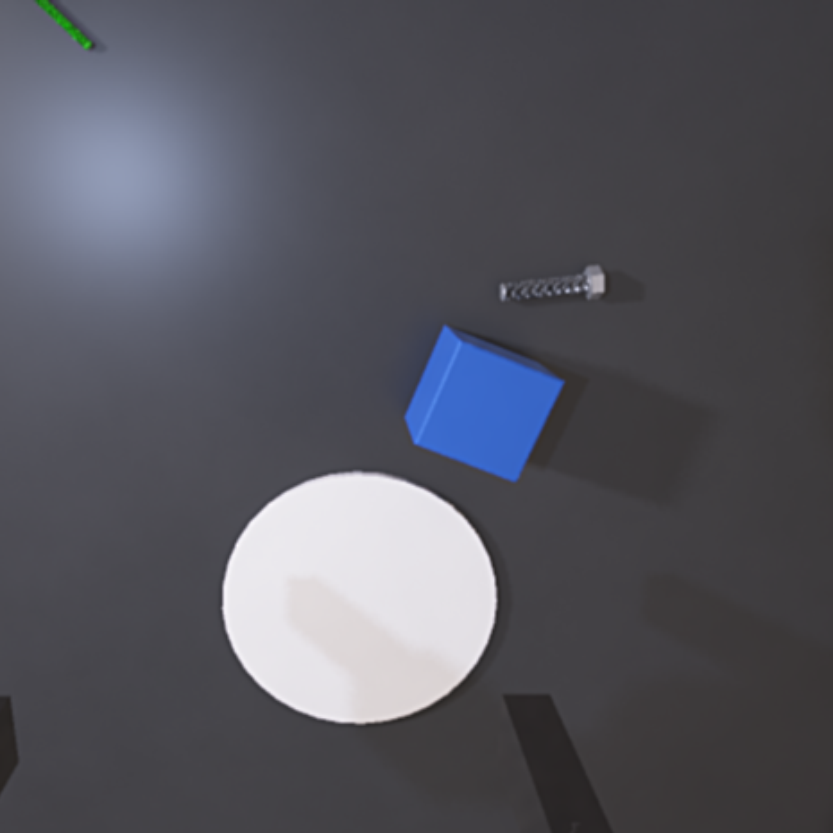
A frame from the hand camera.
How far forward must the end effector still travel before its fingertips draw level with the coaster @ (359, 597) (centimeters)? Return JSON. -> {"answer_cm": 13.4}
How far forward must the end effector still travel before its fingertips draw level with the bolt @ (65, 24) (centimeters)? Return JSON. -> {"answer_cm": 13.6}
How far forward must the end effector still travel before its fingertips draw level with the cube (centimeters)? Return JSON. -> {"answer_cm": 10.4}
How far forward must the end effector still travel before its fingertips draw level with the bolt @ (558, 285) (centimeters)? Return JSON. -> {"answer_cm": 13.2}
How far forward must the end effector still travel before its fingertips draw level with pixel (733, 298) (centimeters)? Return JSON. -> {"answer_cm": 13.9}
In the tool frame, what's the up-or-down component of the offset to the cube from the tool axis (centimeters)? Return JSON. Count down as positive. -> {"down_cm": -3.5}
